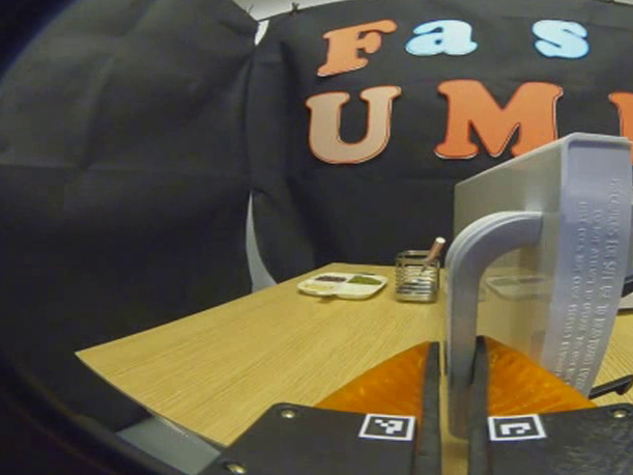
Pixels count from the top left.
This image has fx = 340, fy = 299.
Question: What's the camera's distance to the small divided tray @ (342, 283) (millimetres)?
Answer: Around 704 mm.

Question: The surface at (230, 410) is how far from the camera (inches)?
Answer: Around 10.3 in.

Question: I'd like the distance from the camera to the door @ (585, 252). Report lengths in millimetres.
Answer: Around 88 mm.

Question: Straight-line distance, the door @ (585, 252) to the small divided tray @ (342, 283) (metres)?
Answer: Around 0.625 m.

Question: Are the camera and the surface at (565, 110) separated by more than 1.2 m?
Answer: No.

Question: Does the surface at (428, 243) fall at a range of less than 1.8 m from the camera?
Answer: Yes.

